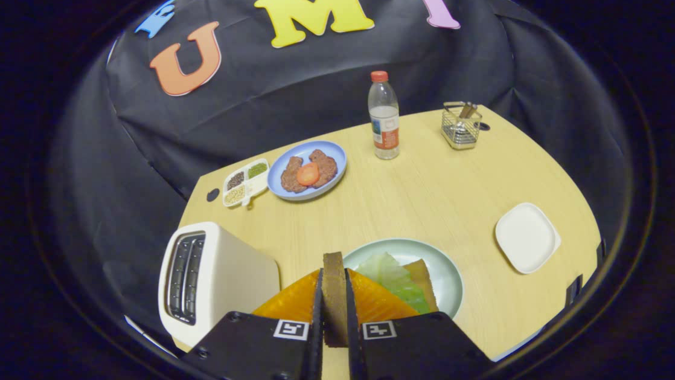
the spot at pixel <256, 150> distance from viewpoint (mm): 721
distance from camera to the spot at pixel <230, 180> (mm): 542
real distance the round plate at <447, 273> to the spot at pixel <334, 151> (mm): 409
